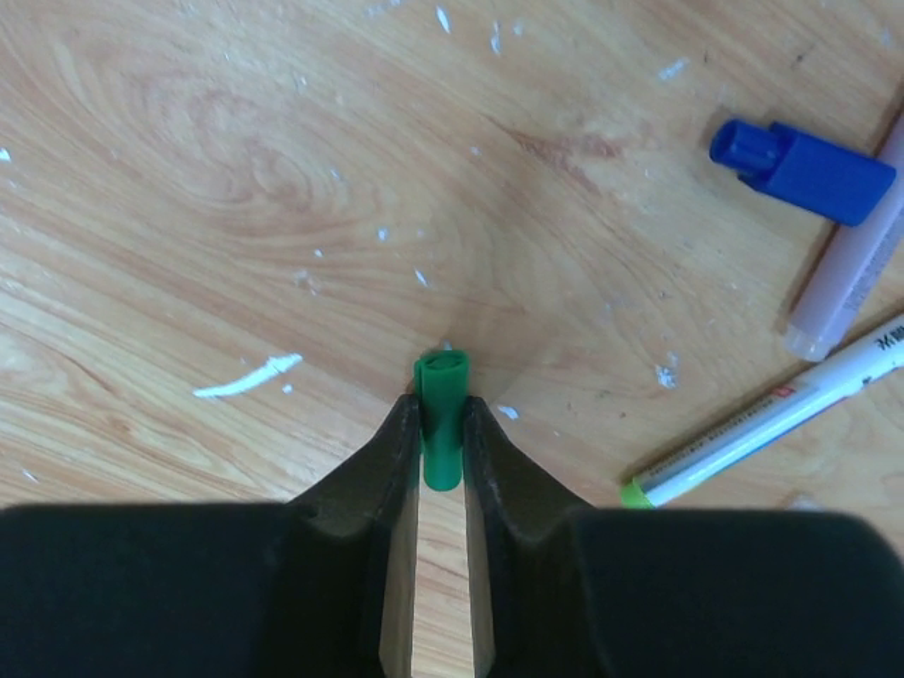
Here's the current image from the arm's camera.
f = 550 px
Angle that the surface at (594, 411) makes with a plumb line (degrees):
90
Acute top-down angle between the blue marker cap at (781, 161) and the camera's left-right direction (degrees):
19
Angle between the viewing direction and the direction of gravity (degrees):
31
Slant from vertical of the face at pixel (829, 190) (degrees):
89
